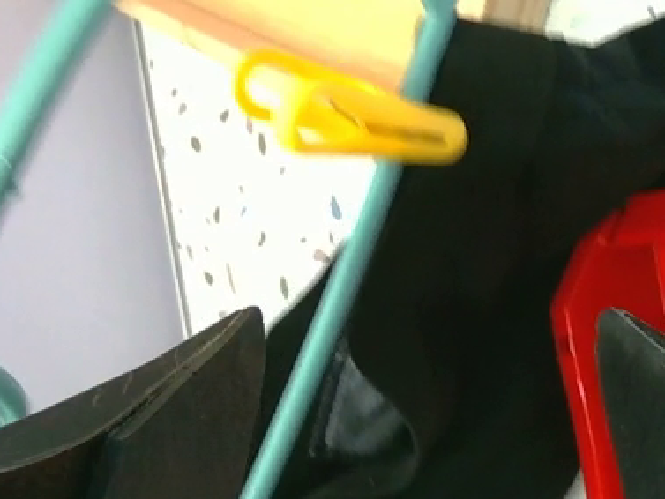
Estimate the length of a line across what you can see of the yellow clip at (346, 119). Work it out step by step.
Physical span ≈ 1.6 cm
Opposite edges: (336, 152), (360, 82)
Span in pixels = √((360 − 336)² + (152 − 82)²) = 74 px
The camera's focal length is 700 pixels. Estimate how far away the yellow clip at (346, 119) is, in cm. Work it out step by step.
Distance from the camera = focal length × physical span ÷ span in pixels = 700 × 1.6 ÷ 74 = 15.1 cm
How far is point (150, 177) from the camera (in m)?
0.77
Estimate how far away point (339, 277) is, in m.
0.19
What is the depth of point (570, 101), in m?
0.22
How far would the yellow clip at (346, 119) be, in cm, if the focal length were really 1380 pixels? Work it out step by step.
Distance from the camera = focal length × physical span ÷ span in pixels = 1380 × 1.6 ÷ 74 = 29.8 cm
